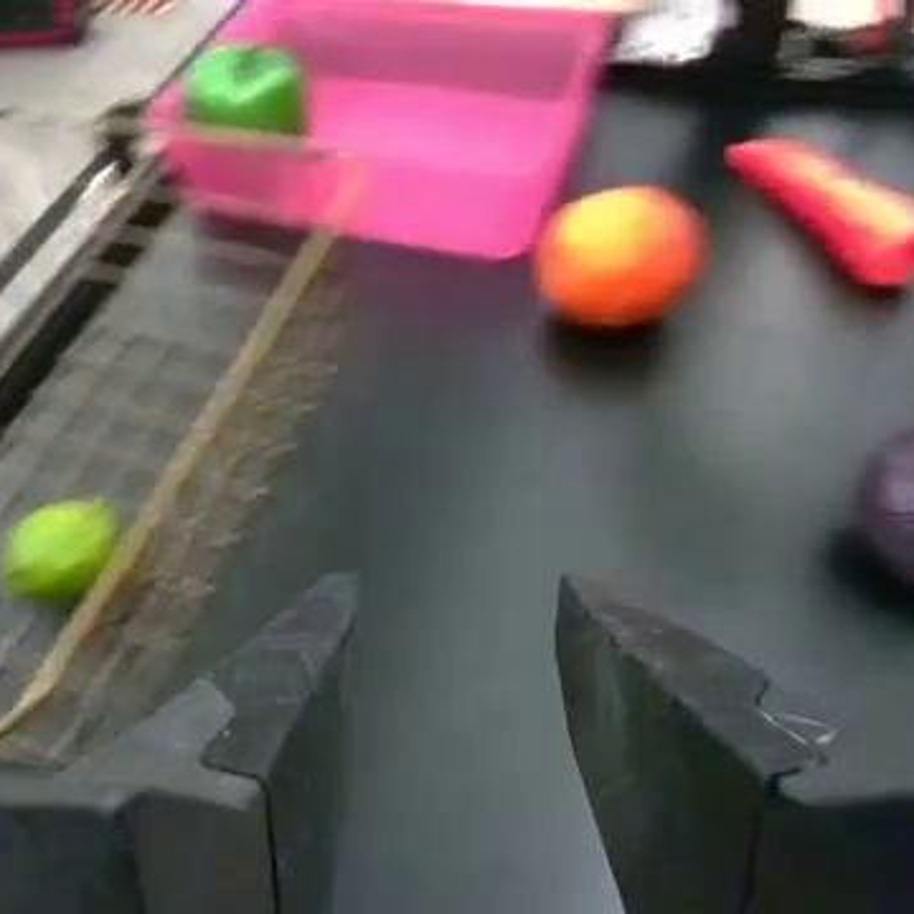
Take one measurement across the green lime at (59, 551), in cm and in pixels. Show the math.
Real size ≈ 4.4 cm
Edge pixels: (59, 503), (59, 602)
Size in pixels = 602 - 503 = 99 px
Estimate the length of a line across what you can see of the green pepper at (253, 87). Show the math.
Real size ≈ 7.3 cm
Edge pixels: (189, 81), (305, 93)
Size in pixels = √((305 - 189)² + (93 - 81)²) = 117 px
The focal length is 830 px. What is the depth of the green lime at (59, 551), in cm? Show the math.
Distance from the camera = focal length · real size / size in pixels = 830 · 4.4 / 99 = 36.9 cm
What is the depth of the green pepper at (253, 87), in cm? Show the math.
Distance from the camera = focal length · real size / size in pixels = 830 · 7.3 / 117 = 51.8 cm
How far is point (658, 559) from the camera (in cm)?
36.9
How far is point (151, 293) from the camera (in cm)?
51.5
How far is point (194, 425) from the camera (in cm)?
44.3
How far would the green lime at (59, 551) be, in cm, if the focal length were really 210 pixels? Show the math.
Distance from the camera = focal length · real size / size in pixels = 210 · 4.4 / 99 = 9.3 cm
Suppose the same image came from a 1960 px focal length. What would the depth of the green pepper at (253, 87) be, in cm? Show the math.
Distance from the camera = focal length · real size / size in pixels = 1960 · 7.3 / 117 = 122.3 cm
